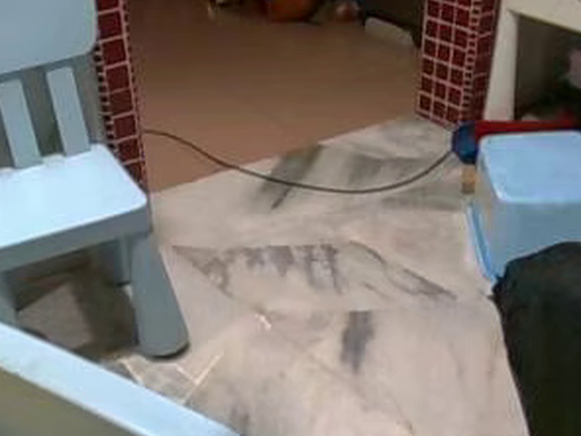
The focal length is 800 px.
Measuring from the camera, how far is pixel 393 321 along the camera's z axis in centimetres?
129.9

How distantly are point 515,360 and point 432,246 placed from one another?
138.7 centimetres

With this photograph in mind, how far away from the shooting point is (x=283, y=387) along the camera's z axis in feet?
3.84

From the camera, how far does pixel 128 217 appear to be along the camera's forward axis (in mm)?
1110

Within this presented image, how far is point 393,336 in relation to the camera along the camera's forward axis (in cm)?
126.6

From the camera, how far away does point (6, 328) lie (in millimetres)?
367

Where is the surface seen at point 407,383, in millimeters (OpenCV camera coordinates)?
(165, 241, 1178)

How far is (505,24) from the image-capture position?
5.637 ft

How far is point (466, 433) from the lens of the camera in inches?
43.33

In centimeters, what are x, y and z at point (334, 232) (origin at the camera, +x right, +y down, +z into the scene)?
(7.9, 2.9, 151.8)

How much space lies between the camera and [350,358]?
1224 millimetres

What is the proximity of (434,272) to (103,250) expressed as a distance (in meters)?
0.58

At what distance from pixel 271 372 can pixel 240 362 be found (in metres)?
0.05

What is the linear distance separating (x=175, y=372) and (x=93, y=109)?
1.486 ft

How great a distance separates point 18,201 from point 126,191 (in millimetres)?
164

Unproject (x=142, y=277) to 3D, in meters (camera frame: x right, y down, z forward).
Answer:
(-0.223, 0.090, 1.172)

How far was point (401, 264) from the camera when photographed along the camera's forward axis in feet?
4.68
